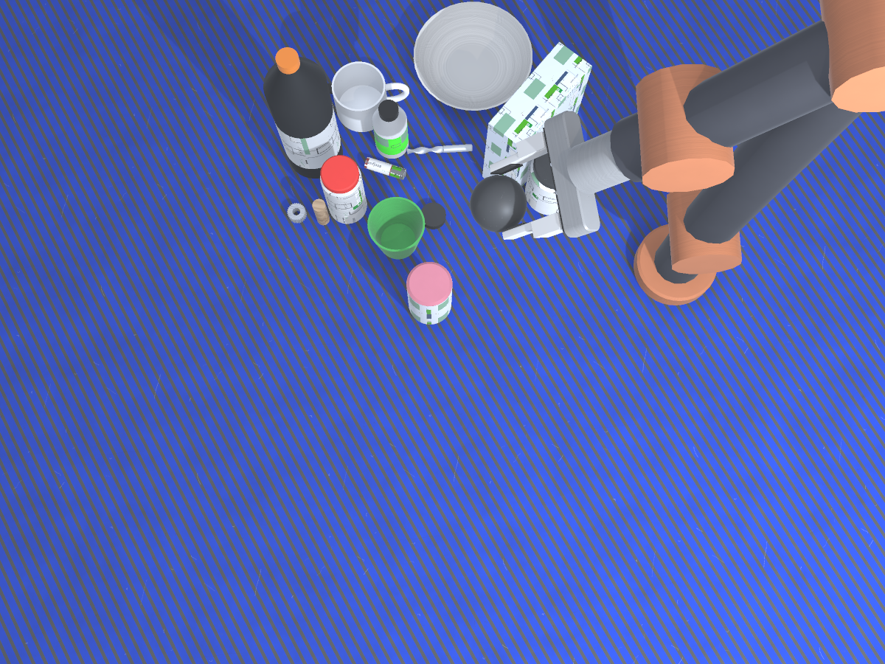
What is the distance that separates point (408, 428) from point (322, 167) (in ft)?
1.333

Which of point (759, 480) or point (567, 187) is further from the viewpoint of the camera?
point (759, 480)

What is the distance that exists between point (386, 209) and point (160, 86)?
17.41 inches

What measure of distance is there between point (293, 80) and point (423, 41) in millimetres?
361

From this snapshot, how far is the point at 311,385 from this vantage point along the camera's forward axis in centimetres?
152.0

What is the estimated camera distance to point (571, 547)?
4.816 ft

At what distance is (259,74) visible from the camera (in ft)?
5.360

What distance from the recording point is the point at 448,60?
1.636m

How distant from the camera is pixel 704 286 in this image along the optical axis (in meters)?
1.521

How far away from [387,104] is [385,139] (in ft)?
0.200

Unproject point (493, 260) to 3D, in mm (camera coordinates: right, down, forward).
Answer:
(79, -111, 1565)

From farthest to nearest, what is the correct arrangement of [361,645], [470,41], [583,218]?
1. [470,41]
2. [361,645]
3. [583,218]

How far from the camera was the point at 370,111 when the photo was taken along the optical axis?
1.548 metres

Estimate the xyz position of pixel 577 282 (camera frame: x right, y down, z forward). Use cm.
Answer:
(21.1, -7.6, 155.7)

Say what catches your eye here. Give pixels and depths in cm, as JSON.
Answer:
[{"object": "box", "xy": [536, 106], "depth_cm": 140.4}]

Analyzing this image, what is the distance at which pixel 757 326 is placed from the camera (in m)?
1.543

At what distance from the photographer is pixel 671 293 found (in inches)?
59.77

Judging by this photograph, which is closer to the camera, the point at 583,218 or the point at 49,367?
the point at 583,218
